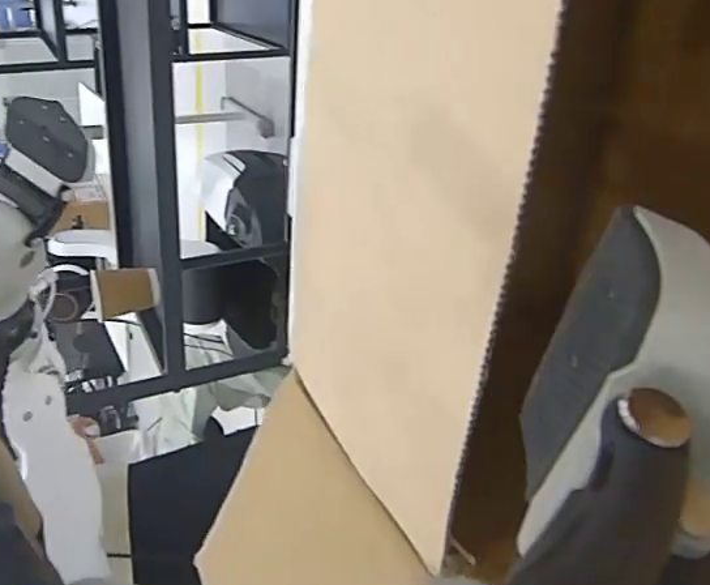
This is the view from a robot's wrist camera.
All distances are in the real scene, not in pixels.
Pixel (x=414, y=243) and pixel (x=664, y=345) sit about 10.0 centimeters from each other.
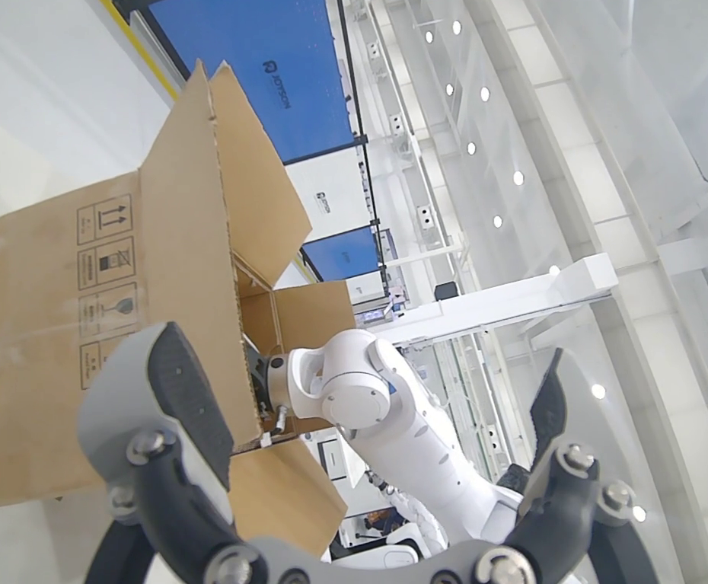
Pixel (x=476, y=247) and pixel (x=690, y=426) sit about 436.8 centimeters from each other.
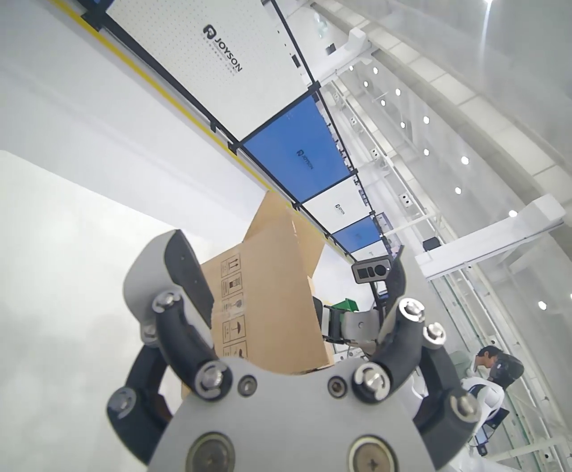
Pixel (x=464, y=56) and pixel (x=183, y=115) sit about 525.4 centimeters from each other.
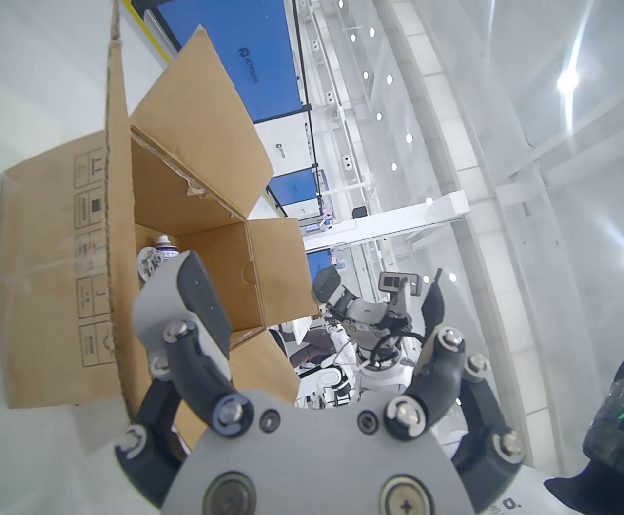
Pixel (x=511, y=171) and pixel (x=181, y=142) sit about 535.8 centimeters from each other.
